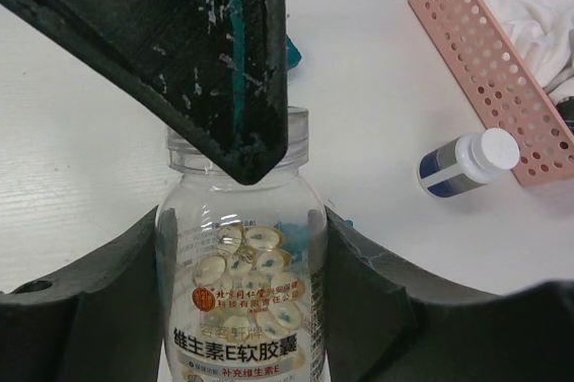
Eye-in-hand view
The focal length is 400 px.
I need the length of the small white bottle. In inches, please. Leave out the unit.
Answer: 3.7
Do you know how wide the small white bottle is (inches)? Leave out the unit.
Answer: 1.9
Which sits further from the lens, the pink lattice basket or the small white bottle?
Answer: pink lattice basket
